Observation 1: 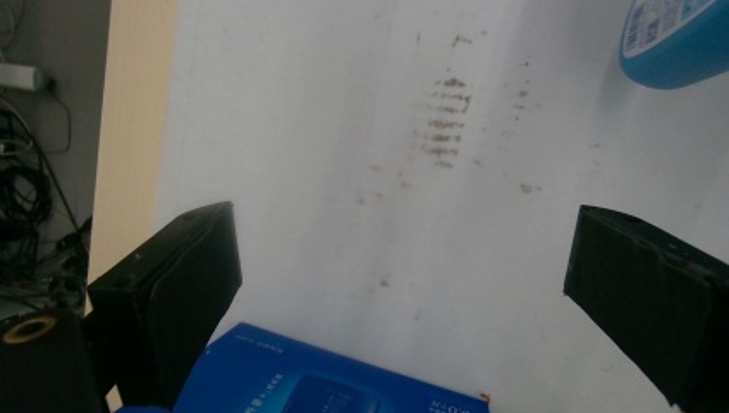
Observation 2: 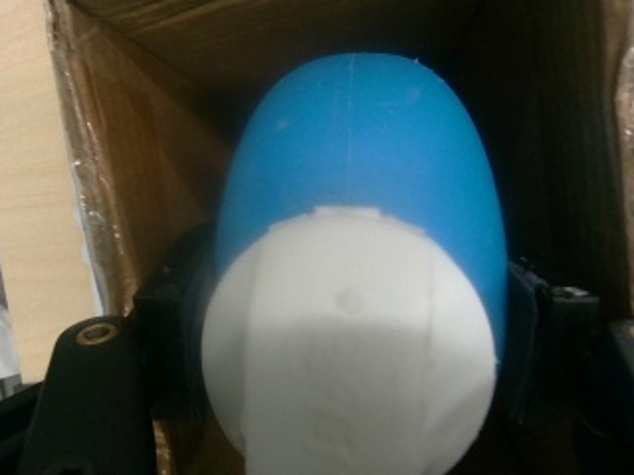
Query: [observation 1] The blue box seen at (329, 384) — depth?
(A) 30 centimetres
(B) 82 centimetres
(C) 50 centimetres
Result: A
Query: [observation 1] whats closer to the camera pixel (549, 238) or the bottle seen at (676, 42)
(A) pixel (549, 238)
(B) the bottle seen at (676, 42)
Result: B
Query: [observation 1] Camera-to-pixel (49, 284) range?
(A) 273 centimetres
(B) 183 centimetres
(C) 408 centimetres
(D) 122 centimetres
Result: D
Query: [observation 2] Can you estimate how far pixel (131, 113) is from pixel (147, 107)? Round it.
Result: 1 centimetre
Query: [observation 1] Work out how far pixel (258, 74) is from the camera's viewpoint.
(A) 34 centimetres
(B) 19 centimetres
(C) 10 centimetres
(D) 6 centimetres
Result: A
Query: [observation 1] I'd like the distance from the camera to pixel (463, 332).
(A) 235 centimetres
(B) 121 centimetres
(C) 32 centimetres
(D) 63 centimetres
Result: C
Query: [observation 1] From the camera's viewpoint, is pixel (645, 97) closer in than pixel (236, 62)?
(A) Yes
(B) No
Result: A
